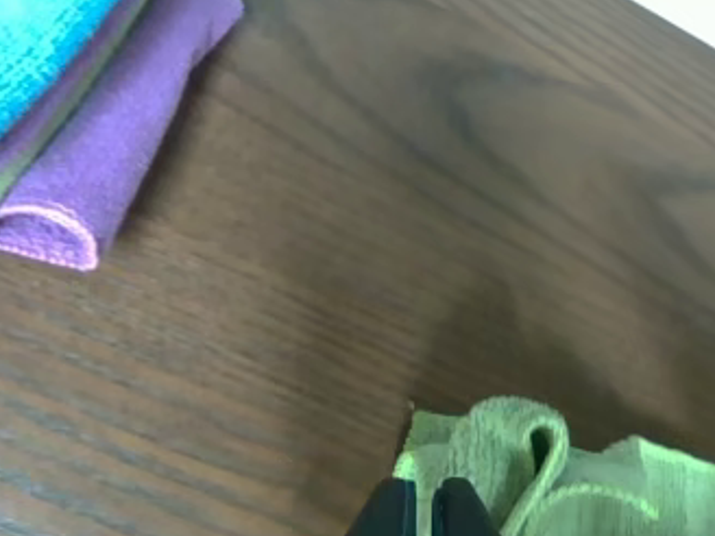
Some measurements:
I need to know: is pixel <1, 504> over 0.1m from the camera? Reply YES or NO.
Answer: YES
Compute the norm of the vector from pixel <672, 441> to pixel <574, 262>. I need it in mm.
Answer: 88
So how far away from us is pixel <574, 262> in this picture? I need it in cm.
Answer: 30.5
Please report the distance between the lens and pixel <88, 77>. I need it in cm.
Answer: 21.9
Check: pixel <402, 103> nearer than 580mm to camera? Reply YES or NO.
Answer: YES
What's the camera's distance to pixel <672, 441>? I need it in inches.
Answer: 11.6
